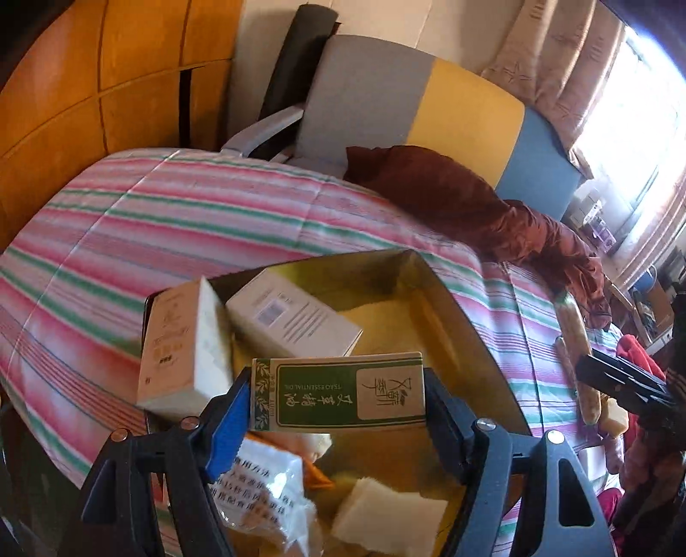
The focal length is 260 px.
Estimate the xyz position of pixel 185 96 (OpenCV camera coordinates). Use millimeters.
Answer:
(-586, -785, 660)

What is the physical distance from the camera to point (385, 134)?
0.774m

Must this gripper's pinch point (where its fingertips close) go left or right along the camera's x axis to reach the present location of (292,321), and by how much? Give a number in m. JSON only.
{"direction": "left", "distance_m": 0.033}

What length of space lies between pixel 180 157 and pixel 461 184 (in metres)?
0.525

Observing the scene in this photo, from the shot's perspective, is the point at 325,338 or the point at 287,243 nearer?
the point at 325,338

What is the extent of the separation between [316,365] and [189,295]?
124 millimetres

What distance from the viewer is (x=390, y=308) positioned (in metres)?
0.291

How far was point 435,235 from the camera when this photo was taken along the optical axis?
399mm

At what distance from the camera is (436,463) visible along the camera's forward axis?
0.196 metres

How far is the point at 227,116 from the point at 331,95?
65.9cm

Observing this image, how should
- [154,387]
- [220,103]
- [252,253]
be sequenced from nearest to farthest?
[154,387] → [252,253] → [220,103]

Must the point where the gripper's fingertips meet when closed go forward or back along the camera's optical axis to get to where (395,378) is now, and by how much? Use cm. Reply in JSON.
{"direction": "back", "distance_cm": 3.1}

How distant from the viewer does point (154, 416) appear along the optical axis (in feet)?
0.433

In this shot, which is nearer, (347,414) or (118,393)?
(347,414)

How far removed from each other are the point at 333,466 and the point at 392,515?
8.0cm

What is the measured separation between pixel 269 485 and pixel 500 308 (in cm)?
37.7

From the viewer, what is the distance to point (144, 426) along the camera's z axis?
159mm

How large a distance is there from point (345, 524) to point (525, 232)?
448mm

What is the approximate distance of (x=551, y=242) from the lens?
0.384m

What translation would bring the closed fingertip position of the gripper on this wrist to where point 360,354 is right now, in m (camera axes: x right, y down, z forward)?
(0.023, 0.017, 0.119)

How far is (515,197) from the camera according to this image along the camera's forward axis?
79.4cm

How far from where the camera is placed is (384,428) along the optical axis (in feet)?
0.304

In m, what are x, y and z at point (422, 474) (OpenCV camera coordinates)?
(0.076, 0.155, 0.188)

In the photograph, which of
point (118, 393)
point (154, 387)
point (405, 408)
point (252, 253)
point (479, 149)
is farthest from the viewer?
point (479, 149)

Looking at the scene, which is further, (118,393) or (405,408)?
(118,393)

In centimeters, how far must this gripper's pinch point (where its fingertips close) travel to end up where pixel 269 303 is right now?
9.1

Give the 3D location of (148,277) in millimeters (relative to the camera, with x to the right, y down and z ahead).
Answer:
(-214, -25, 243)
